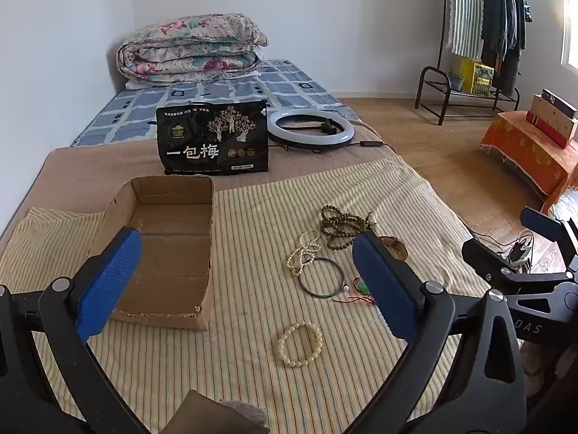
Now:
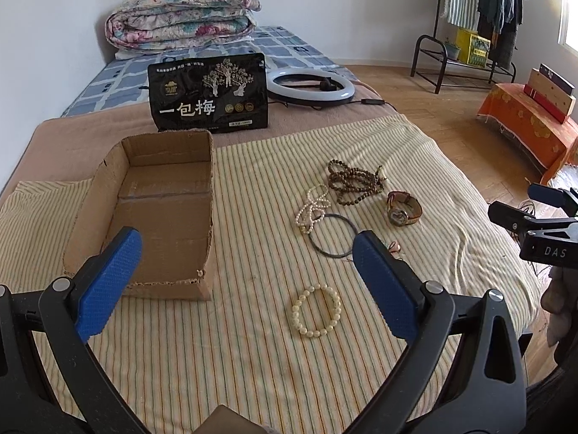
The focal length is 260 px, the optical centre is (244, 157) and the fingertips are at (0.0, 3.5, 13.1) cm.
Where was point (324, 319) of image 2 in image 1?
[307, 352]
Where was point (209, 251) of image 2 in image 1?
[207, 288]
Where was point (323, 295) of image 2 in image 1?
[307, 331]
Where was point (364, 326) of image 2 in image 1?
[342, 359]
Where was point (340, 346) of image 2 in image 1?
[319, 376]
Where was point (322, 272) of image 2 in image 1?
[308, 310]
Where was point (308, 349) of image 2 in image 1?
[290, 377]
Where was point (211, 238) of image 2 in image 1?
[210, 276]
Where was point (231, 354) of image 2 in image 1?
[222, 377]
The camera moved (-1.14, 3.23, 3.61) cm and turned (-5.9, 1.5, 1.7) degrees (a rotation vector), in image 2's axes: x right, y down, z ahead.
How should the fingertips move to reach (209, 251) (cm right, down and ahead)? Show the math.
Same point in image 1: (207, 288)
Lens distortion: too large to triangulate
Depth ~ 24.1 cm
Right of the camera ~ -3.5 cm
Down from the camera ~ 9.2 cm
Offset = (right, down, depth) - fingertips = (-3.5, 9.2, 24.1) - (0.0, 3.5, 13.1) = (-3.5, 5.7, 11.0) cm
Between the fingers? no
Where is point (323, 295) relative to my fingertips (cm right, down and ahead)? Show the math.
Same point in image 1: (307, 331)
Lens distortion: too large to triangulate
Depth ~ 25.8 cm
Right of the camera ~ 9.1 cm
Down from the camera ~ 15.8 cm
Offset = (right, down, depth) - fingertips = (9.1, 15.8, 25.8) - (0.0, 3.5, 13.1) = (9.1, 12.3, 12.7) cm
Between the fingers? no
